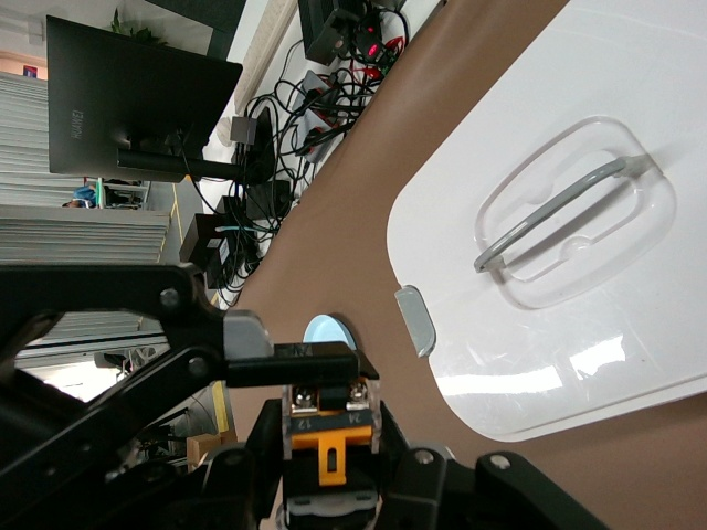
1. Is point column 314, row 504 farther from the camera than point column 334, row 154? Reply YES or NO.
NO
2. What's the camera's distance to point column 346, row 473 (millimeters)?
118 millimeters
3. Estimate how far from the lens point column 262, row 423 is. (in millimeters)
140 millimeters
